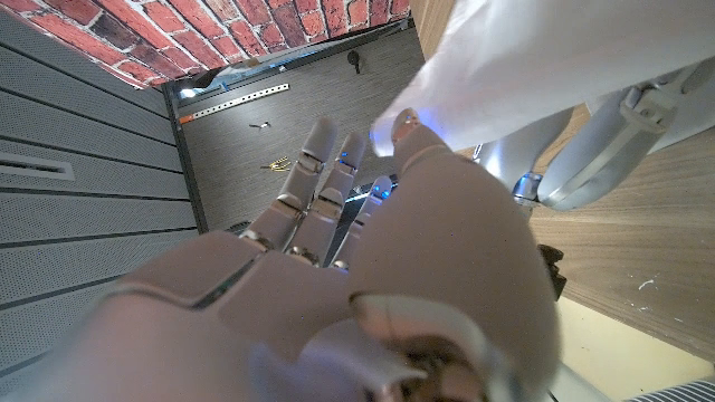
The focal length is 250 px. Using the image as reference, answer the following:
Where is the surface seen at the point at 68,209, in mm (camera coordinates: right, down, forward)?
(-1365, -1, 1156)

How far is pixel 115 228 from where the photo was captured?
4.450 ft

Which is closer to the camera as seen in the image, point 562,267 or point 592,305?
point 592,305

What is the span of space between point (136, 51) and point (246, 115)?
4.191 feet

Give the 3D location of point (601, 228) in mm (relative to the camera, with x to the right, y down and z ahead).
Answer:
(254, 18, 263)

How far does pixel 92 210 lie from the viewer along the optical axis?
1.258m

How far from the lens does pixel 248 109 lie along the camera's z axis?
1.907 meters

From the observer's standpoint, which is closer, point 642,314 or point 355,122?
point 642,314

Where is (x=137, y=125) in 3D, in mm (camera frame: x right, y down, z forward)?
(-1463, -507, 1621)

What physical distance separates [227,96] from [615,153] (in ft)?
7.505

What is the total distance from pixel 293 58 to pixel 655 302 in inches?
84.00

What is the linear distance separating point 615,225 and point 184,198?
2.320 metres

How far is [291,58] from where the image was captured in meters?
1.863

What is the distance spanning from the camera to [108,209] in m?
1.343

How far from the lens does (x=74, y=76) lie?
1.293 metres

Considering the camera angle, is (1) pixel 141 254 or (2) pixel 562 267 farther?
(1) pixel 141 254

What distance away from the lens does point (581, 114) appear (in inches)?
9.90

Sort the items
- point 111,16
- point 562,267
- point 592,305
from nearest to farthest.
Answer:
point 592,305 < point 562,267 < point 111,16

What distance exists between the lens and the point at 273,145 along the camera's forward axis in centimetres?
189.7

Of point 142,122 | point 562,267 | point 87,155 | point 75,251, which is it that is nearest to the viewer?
point 562,267

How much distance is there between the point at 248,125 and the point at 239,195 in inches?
19.95

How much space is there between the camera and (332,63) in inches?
72.31

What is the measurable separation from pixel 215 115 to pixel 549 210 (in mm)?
2236
